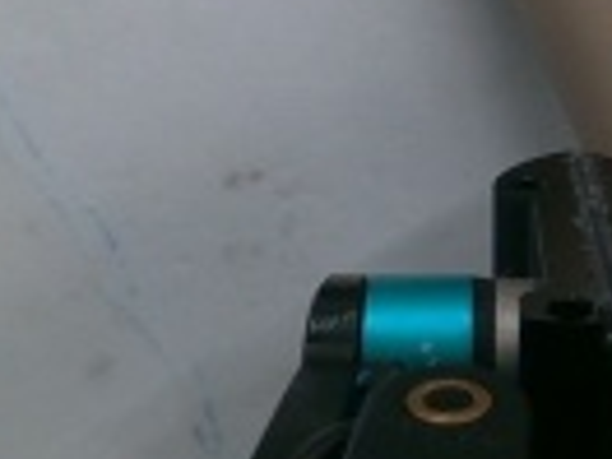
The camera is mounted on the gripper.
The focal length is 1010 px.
Q: how far apart the point at column 39, row 234 and the point at column 373, row 428
[cm] Roughly is fine.
A: 7 centimeters
Q: For this image, determine the depth of the point at column 354, row 452. [cm] Roughly is fine.
A: 6 centimeters
Q: Guess how far the point at column 373, row 428 is from the lens. [cm] Roughly is fine.
A: 6 centimeters
Q: is the point at column 503, row 345 nearer to camera compared to the point at column 39, row 234
A: Yes
